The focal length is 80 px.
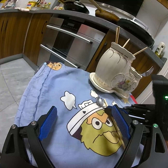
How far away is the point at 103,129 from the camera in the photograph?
0.484ft

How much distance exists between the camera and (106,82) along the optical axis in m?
0.224

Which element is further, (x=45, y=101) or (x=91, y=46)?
(x=91, y=46)

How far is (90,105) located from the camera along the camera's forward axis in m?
0.190

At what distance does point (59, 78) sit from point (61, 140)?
15.2 centimetres

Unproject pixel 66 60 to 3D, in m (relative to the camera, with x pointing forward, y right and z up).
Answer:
(0.596, -0.135, 0.187)

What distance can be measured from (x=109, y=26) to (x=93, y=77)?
0.388 meters

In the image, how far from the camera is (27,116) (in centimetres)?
9.6

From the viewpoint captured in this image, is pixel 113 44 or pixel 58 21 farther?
pixel 58 21

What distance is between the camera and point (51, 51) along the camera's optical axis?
62.4cm

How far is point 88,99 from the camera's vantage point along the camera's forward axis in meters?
0.205

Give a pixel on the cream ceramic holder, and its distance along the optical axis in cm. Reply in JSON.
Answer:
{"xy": [115, 68], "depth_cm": 19.2}

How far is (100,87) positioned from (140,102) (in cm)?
36.6

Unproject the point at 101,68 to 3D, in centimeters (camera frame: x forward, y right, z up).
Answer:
(21.9, 4.9, 4.4)

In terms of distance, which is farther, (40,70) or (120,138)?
(40,70)

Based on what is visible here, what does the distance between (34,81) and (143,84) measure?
23.61 inches

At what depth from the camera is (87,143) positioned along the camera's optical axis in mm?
110

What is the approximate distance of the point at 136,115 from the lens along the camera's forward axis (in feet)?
0.487
